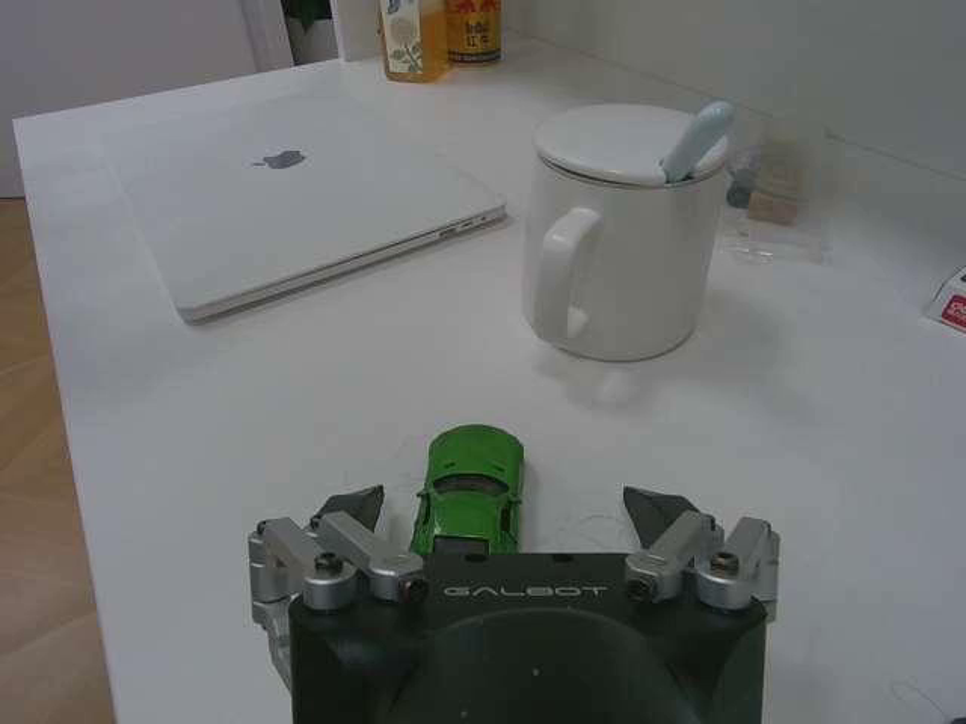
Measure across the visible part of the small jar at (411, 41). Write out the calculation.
True span: about 6.3 cm
Endpoints: (384, 41), (446, 41)
Span in pixels = 446 - 384 = 62 px
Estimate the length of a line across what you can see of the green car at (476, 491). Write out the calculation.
True span: about 3.4 cm
Endpoints: (424, 487), (519, 495)
Span in pixels = sqrt((519 - 424)^2 + (495 - 487)^2) = 95 px
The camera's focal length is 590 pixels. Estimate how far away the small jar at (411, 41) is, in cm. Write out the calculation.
Distance from the camera = focal length * true span / span in pixels = 590 * 6.3 / 62 = 60.0 cm
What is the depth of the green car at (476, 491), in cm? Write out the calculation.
Distance from the camera = focal length * true span / span in pixels = 590 * 3.4 / 95 = 21.1 cm
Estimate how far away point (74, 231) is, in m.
0.40
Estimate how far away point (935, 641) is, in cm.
18.8
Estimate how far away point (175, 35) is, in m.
1.78
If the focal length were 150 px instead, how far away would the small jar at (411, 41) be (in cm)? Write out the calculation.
Distance from the camera = focal length * true span / span in pixels = 150 * 6.3 / 62 = 15.2 cm
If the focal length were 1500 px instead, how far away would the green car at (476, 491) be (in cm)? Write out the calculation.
Distance from the camera = focal length * true span / span in pixels = 1500 * 3.4 / 95 = 53.7 cm
